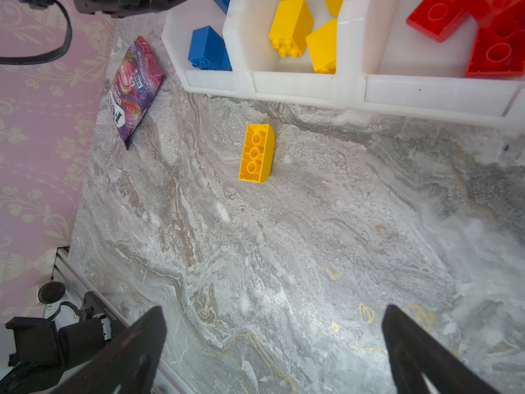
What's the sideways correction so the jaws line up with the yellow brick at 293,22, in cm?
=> Right by 2.2 centimetres
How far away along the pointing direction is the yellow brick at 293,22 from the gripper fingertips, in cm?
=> 22.4 centimetres
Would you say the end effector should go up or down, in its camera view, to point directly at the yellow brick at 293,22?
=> Up
